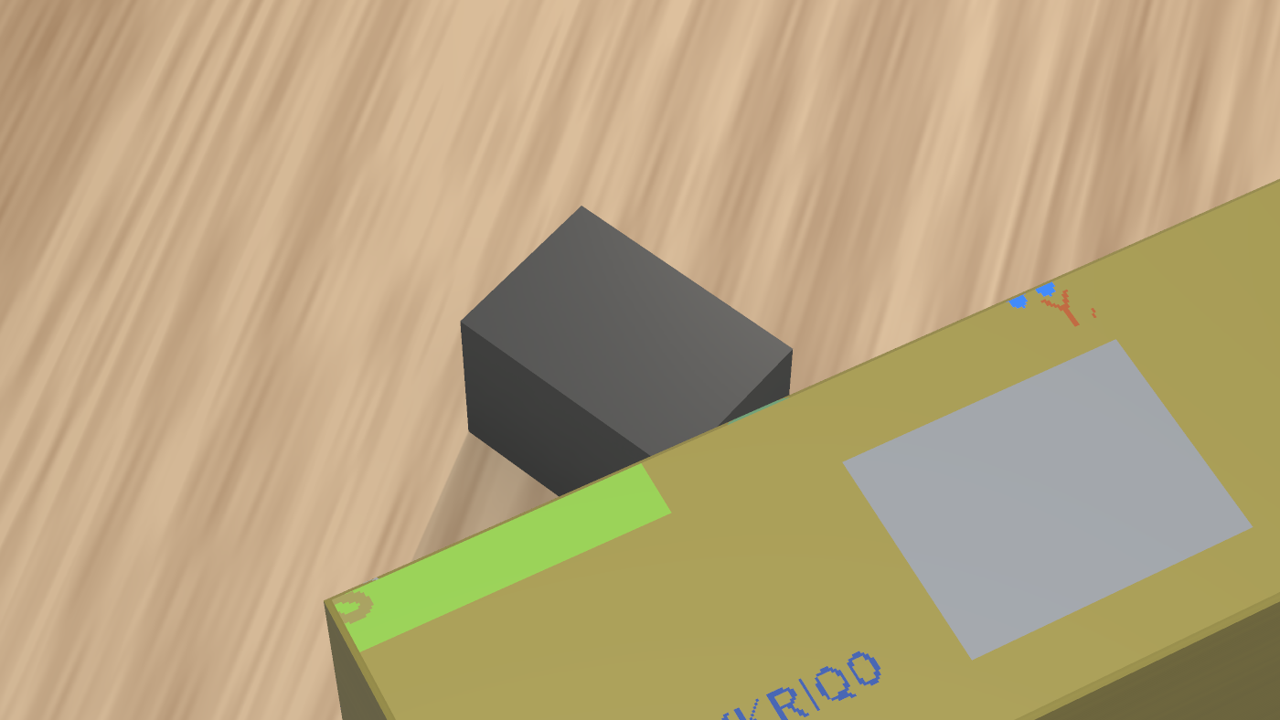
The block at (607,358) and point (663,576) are twenty-nine centimetres apart.
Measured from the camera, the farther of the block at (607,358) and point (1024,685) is the block at (607,358).
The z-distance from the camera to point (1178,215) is seventy-six centimetres.
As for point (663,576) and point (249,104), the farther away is point (249,104).
